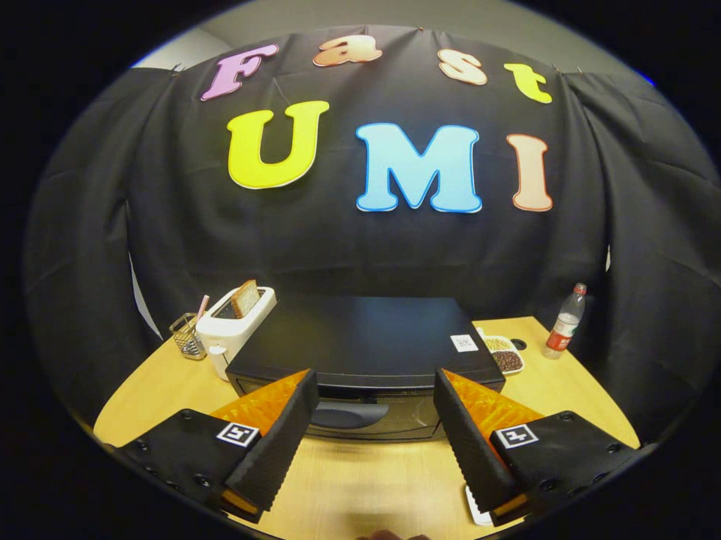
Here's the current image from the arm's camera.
So how far is the surface at [203, 370] from the desk at pixel [558, 390]? -> About 83 cm.
What is the distance between the camera and the surface at [282, 206]? -> About 64 cm.
Checking: how far is the surface at [242, 295] from my camera right now? -> About 45 cm.
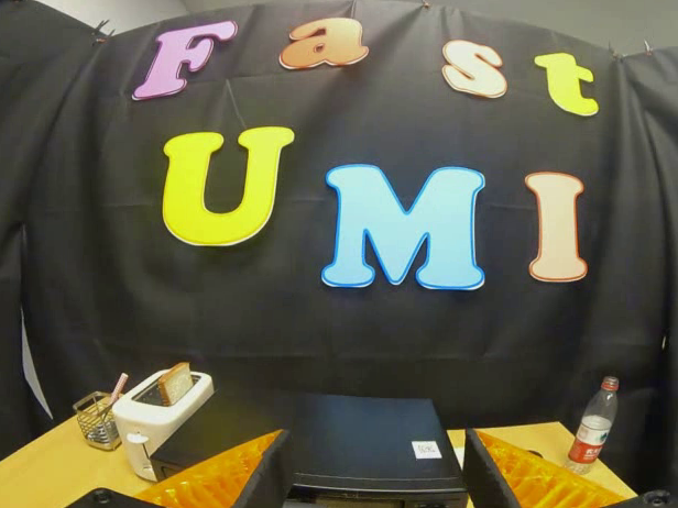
So how far is the surface at [461, 195] from the black toaster oven at pixel [364, 487]? -> About 67 cm.
What is the distance between the camera and the white toaster at pixel [161, 415]? -> About 41 cm.
Checking: how far is the black toaster oven at pixel [364, 487] from my camera right now? -> About 25 cm.
